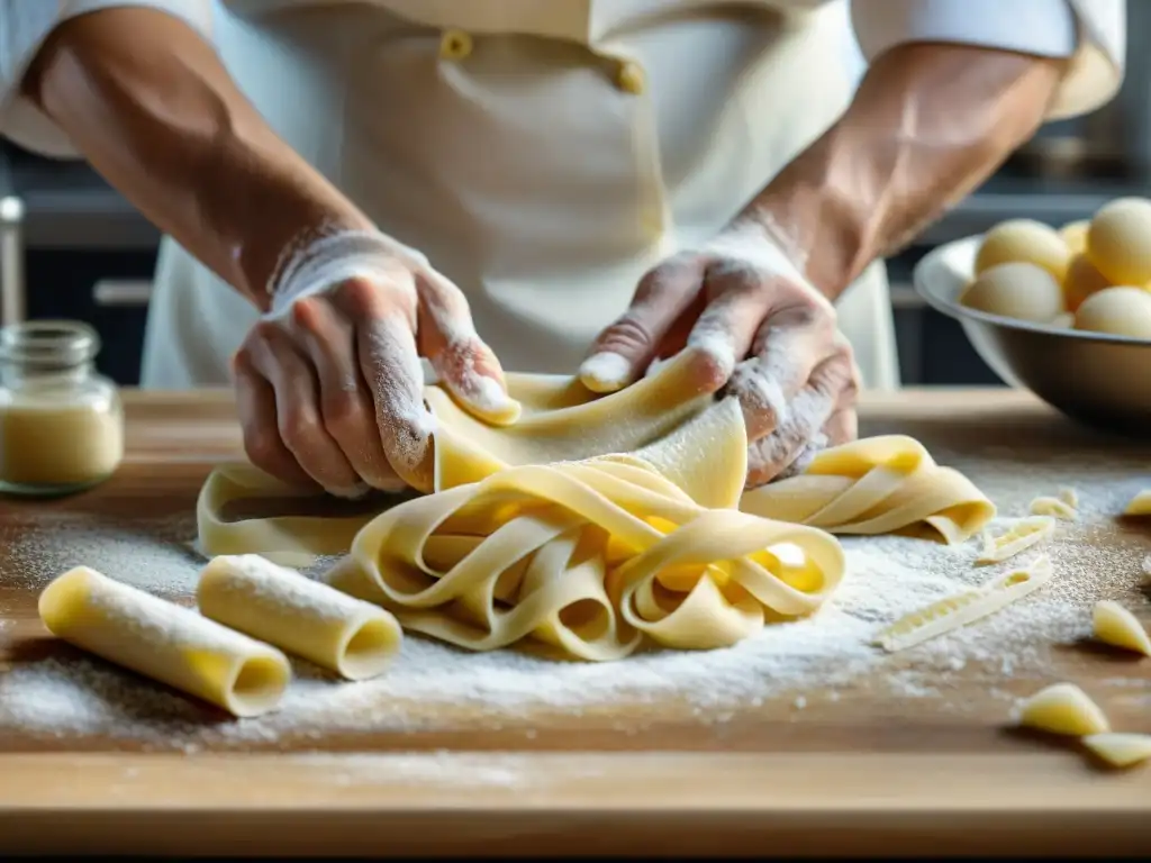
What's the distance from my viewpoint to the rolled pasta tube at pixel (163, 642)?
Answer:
97.9 cm
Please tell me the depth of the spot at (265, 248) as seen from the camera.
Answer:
126.7 cm
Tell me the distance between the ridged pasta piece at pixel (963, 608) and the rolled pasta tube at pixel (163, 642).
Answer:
37.3 cm
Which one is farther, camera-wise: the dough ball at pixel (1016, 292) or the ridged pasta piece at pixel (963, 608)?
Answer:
the dough ball
